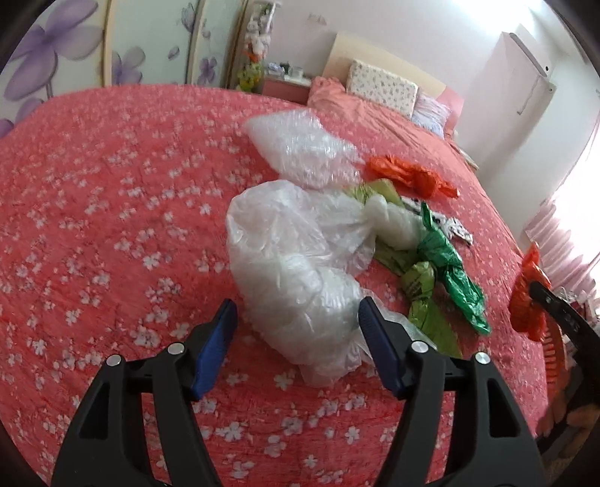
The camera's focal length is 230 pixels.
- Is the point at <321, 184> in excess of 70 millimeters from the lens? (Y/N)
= Y
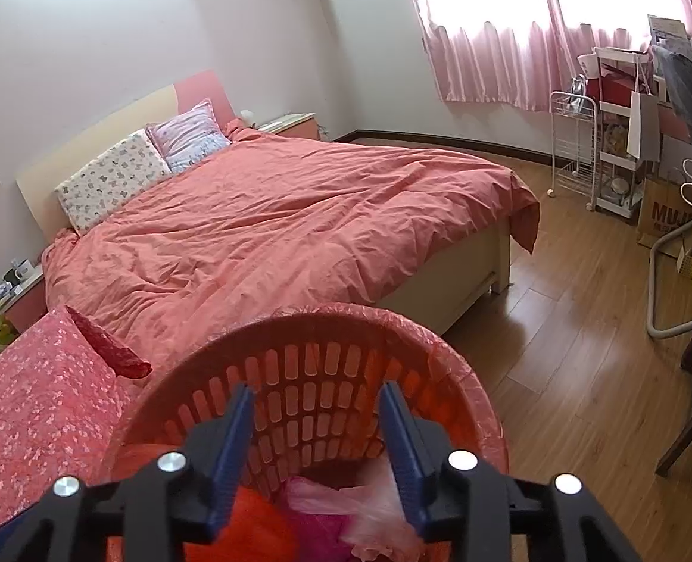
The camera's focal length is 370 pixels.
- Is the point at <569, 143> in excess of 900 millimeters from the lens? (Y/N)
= Y
